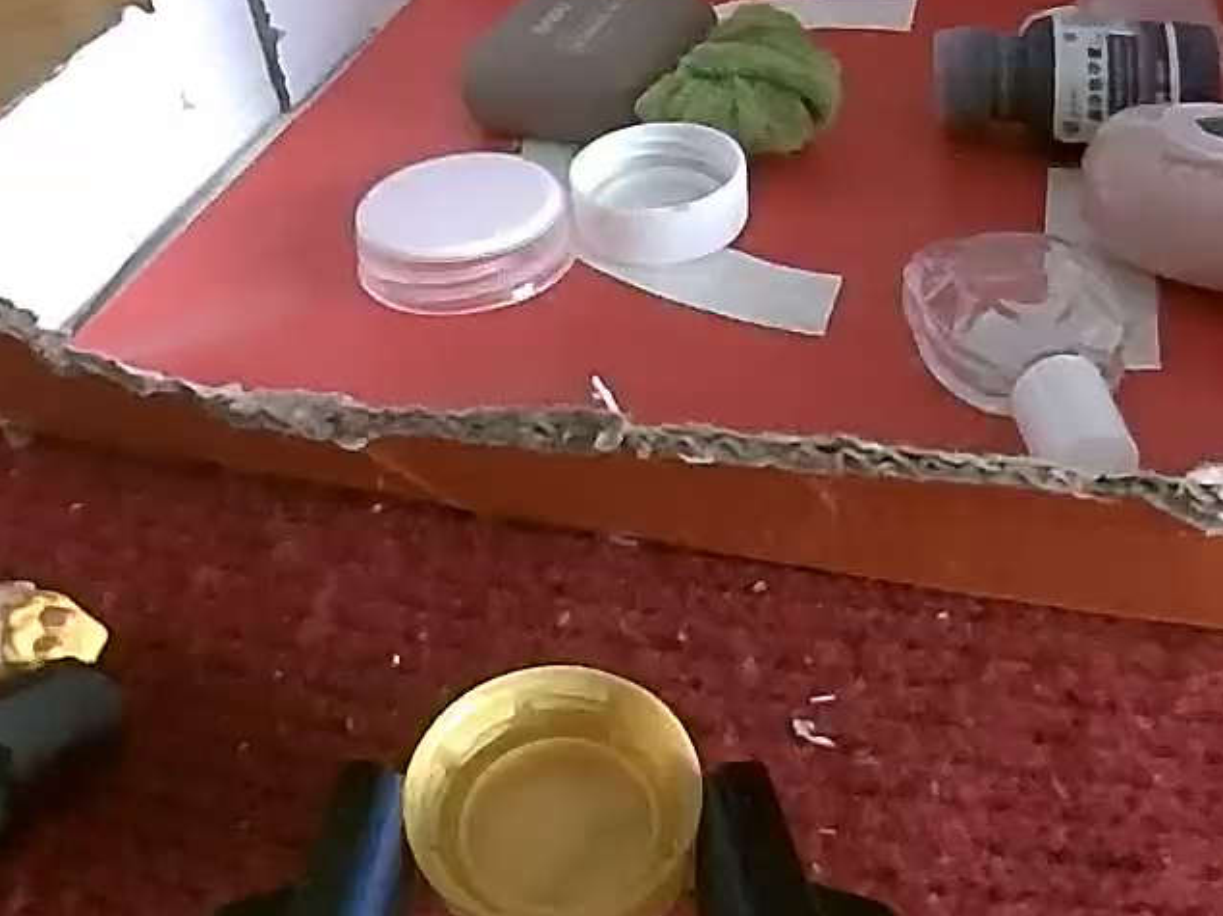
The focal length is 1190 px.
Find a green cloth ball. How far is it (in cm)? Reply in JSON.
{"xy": [749, 78], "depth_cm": 21.6}
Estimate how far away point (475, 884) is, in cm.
11.8
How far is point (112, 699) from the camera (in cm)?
13.7
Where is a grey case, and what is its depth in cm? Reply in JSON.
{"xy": [585, 58], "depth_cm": 23.3}
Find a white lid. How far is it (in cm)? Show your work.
Pixel: (463, 232)
Edge pixels: (355, 248), (567, 220)
Span in pixels = √((567 − 355)² + (248 − 220)²) = 214 px
Actual span ≈ 3.7 cm
Depth = focal length × actual span ÷ span in pixels = 1190 × 3.7 ÷ 214 = 20.6 cm
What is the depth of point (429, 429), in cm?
13.2
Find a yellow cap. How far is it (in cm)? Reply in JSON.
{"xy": [556, 839], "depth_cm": 11.8}
